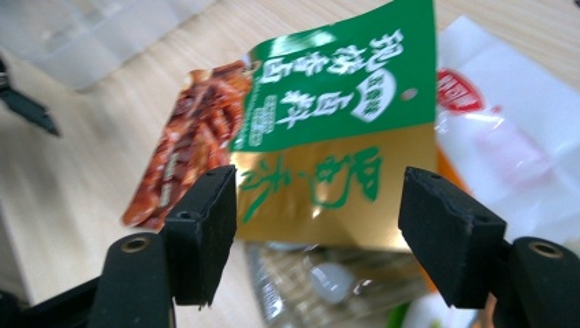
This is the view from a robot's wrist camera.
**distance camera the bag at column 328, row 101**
0.182 meters

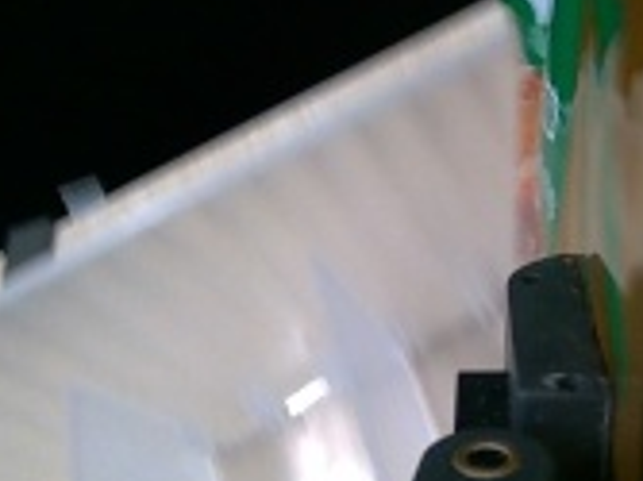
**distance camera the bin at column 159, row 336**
0.240 meters

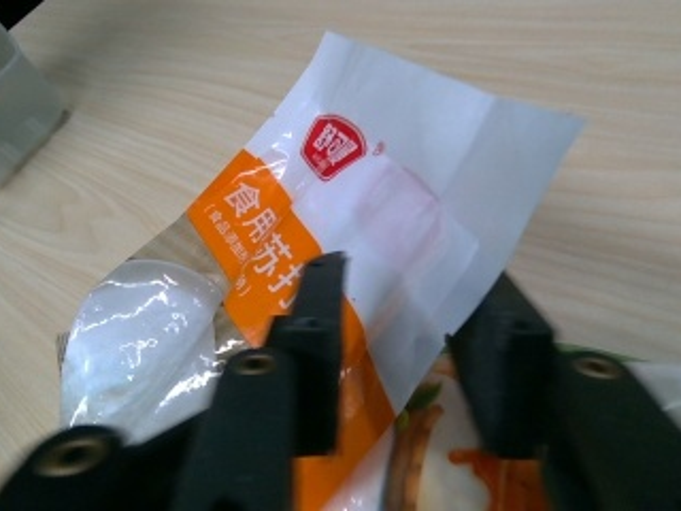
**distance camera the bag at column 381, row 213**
0.128 meters

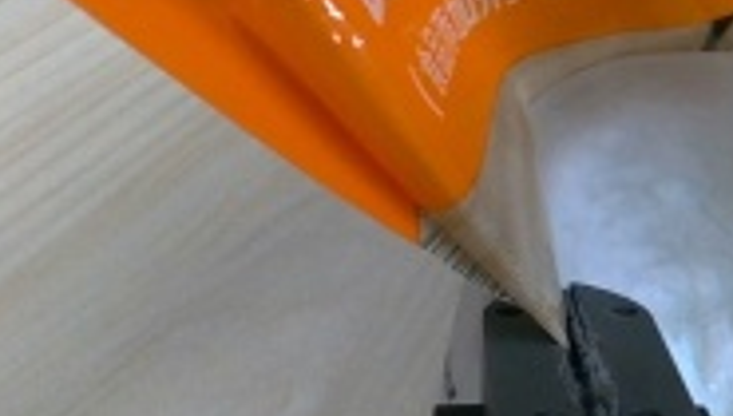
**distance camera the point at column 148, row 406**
0.162 meters

